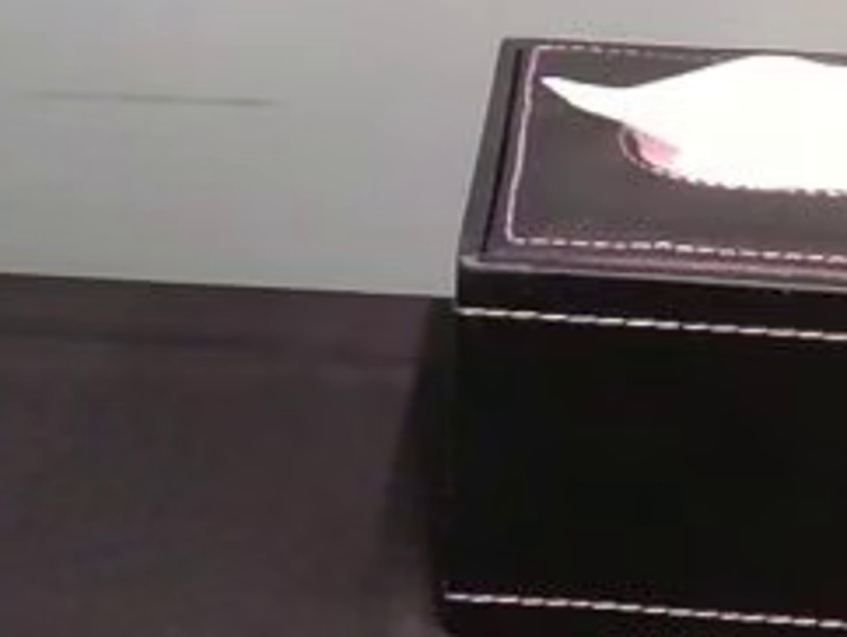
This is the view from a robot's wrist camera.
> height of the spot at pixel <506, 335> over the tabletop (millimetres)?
81 millimetres
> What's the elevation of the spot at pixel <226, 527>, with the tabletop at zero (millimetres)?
0 millimetres
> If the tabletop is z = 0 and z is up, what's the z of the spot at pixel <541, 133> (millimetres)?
95 millimetres
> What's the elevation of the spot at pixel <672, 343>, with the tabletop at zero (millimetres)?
81 millimetres
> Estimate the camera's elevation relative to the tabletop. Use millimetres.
223 millimetres
